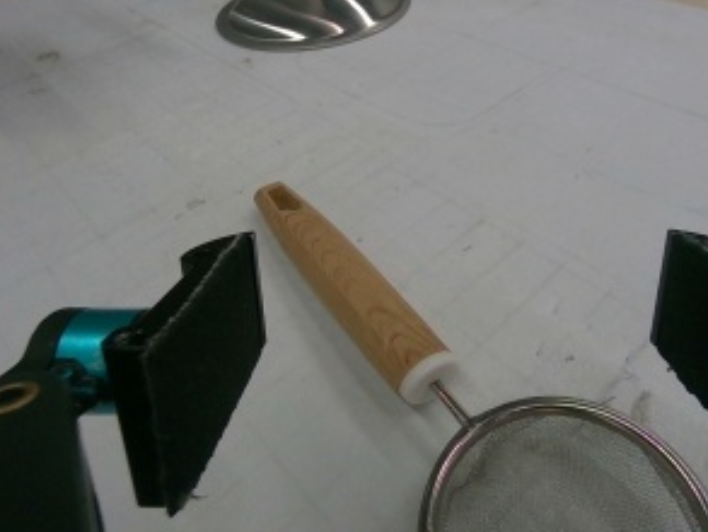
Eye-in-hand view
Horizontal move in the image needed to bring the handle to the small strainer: right.
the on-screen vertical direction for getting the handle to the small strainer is down
